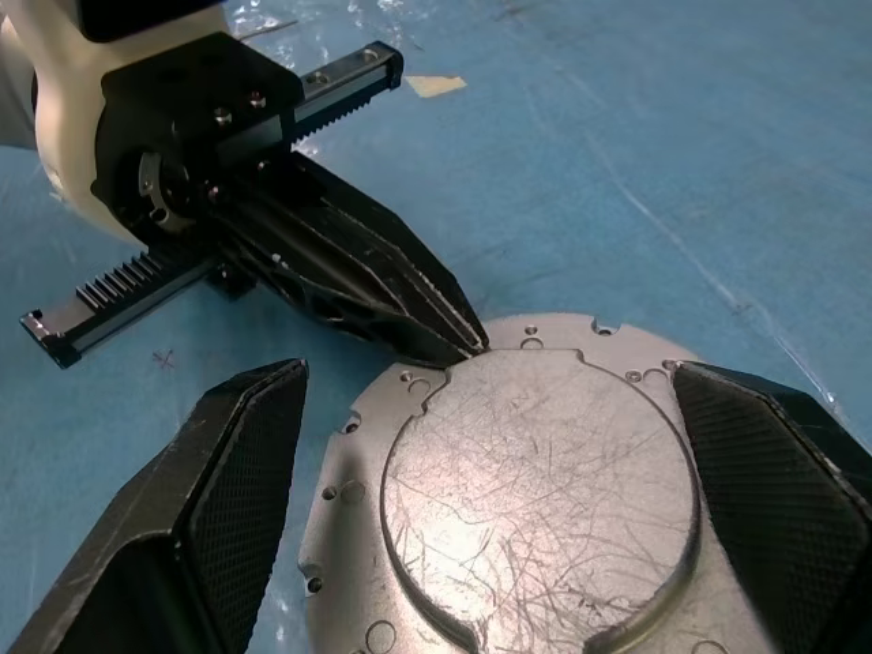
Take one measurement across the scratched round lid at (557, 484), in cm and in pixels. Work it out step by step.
Physical span ≈ 6.6 cm
Endpoints: (320, 484), (695, 484)
Span in pixels = 695 − 320 = 375 px
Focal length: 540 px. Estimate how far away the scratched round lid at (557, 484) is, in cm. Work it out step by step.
Depth = focal length × physical span ÷ span in pixels = 540 × 6.6 ÷ 375 = 9.5 cm
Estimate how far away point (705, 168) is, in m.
0.218
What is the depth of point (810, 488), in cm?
6.5
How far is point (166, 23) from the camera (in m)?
0.120
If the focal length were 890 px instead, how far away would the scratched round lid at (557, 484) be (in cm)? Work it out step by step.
Depth = focal length × physical span ÷ span in pixels = 890 × 6.6 ÷ 375 = 15.7 cm
